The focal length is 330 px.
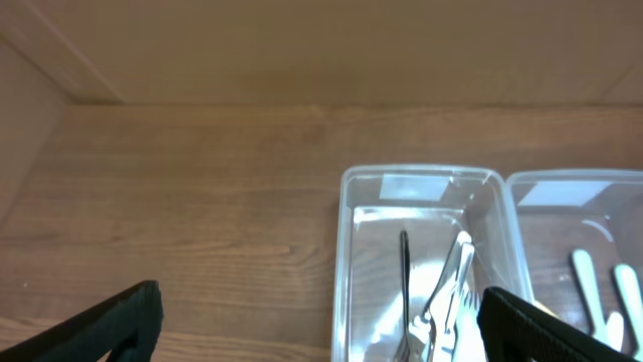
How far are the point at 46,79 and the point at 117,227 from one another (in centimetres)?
30.6

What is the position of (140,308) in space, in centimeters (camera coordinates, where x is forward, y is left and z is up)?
(8.4, 4.7, -3.3)

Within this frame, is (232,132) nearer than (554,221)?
No

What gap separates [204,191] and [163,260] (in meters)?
0.116

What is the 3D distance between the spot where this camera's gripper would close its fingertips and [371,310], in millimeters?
345

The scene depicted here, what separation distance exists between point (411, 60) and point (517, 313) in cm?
44.4

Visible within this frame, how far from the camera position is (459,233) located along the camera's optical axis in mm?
442

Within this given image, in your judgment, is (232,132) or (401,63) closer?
(401,63)

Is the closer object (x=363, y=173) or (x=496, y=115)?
(x=363, y=173)

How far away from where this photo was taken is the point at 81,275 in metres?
0.465

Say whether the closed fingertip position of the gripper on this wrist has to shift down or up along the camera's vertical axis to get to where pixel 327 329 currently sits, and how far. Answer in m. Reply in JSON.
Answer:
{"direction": "down", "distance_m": 0.149}

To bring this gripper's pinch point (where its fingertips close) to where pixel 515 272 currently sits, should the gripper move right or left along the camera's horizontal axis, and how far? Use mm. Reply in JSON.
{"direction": "right", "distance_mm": 196}

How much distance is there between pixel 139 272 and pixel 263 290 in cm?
18.4

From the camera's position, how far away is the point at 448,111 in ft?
1.759

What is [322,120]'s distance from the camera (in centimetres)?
55.1

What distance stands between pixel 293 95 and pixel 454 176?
11.62 inches

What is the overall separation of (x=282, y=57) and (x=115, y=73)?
289 millimetres

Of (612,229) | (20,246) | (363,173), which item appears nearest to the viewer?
(363,173)

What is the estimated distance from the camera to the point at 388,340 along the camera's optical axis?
39.3cm

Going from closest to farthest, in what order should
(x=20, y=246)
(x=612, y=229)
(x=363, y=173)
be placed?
(x=363, y=173), (x=612, y=229), (x=20, y=246)

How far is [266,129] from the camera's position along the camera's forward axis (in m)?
0.552

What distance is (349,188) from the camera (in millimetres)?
390

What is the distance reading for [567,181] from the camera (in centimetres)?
37.4

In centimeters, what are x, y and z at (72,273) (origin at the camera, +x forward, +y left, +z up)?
(46.7, 36.2, -13.1)

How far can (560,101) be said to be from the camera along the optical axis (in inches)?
20.17

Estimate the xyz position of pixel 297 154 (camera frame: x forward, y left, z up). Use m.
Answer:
(0.524, 0.040, 0.045)

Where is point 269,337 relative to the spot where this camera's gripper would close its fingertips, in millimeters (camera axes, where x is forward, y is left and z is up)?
(311, 66, -160)
